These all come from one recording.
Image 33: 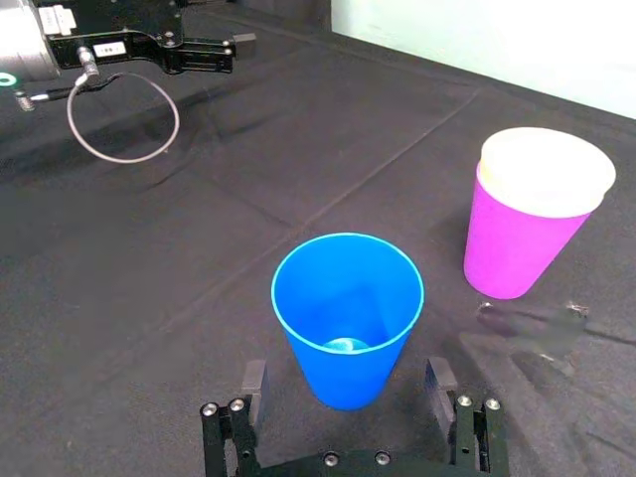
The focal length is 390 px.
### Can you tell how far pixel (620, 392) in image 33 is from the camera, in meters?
0.210

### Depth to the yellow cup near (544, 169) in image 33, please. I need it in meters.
0.201

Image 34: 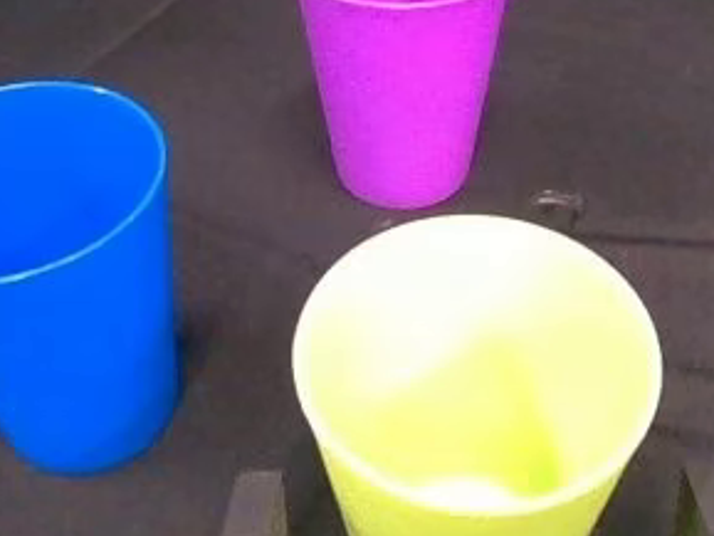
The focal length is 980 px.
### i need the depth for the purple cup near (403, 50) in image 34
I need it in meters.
0.255

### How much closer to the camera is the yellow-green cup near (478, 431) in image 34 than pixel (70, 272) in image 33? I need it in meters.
0.061

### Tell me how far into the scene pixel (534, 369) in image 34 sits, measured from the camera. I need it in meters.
0.208

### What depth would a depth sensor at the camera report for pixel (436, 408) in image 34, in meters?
0.223

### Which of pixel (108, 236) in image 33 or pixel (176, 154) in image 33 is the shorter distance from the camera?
pixel (108, 236) in image 33

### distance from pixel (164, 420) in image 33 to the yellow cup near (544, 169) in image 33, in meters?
0.241

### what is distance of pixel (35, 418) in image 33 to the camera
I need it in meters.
0.215

